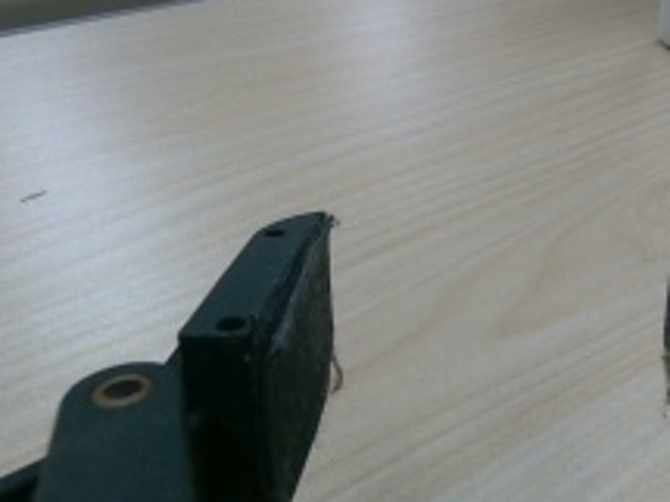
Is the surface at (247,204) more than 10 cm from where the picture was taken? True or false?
True.
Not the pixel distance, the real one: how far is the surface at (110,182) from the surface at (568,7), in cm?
Taking depth into account, the surface at (110,182) and the surface at (568,7) are 29.3 cm apart.
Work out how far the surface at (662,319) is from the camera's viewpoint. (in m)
From the viewpoint of this photo, the surface at (662,319) is 0.178 m away.
